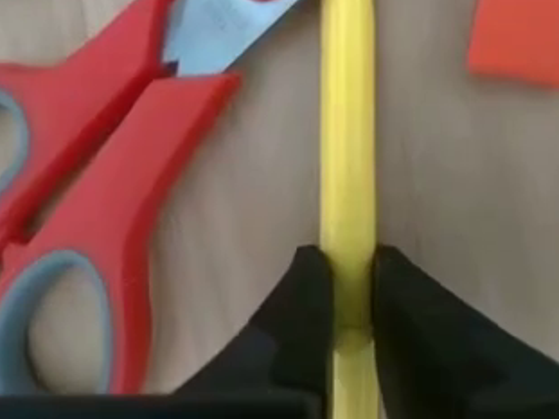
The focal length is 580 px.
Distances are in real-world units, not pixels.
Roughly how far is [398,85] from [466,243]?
0.028m

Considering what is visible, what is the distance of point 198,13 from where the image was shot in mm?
91

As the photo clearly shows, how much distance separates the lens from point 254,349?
69mm

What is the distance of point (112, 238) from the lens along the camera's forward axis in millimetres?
104

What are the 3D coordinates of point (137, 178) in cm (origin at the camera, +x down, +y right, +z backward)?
(-0.5, -2.4, -10.0)

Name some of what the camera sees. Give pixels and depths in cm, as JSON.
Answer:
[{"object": "yellow pencil", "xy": [346, 117], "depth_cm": 9.0}, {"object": "red scissors", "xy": [65, 153], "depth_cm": 10.4}]

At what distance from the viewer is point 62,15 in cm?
10.3

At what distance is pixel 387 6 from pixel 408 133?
2.0cm

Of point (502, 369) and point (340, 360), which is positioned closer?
point (502, 369)

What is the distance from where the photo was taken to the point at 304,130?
0.095m

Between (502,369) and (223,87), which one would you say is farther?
(223,87)

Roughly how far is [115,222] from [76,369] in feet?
0.099

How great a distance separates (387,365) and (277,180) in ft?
0.113

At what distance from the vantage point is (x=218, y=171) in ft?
0.329

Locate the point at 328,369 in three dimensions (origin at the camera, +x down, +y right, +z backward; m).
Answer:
(0.018, 0.006, -0.067)

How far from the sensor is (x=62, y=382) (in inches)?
4.44

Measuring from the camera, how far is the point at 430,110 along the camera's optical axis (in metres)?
0.090

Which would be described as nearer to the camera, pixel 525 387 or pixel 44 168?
pixel 525 387
